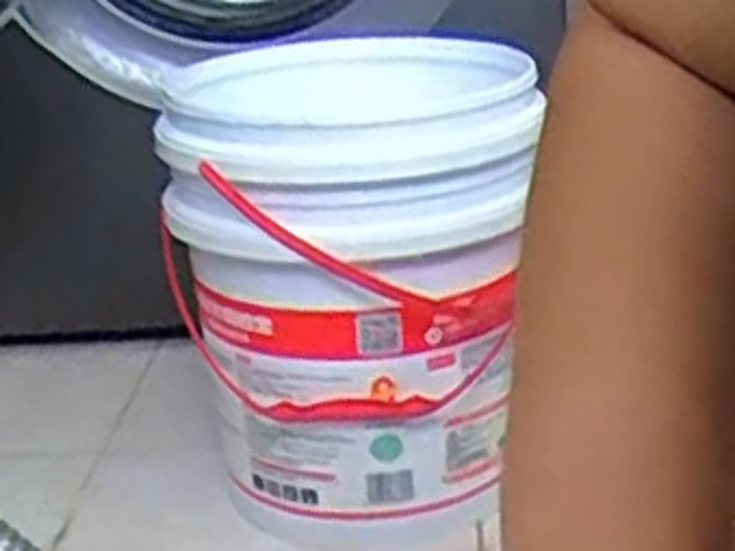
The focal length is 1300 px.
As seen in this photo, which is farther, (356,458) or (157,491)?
(157,491)

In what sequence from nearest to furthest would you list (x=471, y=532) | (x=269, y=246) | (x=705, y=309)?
(x=705, y=309), (x=269, y=246), (x=471, y=532)

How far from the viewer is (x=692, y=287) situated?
0.35m

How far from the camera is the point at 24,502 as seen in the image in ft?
3.43

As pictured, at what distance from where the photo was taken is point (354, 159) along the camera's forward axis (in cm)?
82.1

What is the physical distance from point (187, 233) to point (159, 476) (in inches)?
8.88

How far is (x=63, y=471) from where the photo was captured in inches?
42.45

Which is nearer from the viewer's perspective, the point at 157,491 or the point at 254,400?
the point at 254,400

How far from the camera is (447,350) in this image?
85.9 centimetres

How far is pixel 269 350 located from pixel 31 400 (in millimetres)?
387

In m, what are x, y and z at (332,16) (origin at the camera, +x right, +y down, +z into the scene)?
(-0.030, -0.224, 1.124)

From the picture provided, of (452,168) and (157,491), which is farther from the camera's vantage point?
(157,491)

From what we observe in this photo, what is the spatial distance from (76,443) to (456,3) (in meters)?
0.50

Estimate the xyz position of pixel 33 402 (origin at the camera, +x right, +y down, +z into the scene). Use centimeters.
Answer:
(-29.4, 11.2, 116.6)

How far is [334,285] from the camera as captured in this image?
82.0cm

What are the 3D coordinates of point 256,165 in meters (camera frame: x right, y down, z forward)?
(-0.069, -0.068, 0.815)

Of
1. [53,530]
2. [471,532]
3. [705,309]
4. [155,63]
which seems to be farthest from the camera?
[155,63]

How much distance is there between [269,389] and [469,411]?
5.36 inches

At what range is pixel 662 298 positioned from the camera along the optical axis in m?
0.34

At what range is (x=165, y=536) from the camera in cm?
93.2

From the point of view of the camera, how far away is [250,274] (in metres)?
0.83

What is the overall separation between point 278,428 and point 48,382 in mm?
393

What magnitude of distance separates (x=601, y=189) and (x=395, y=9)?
77.9cm
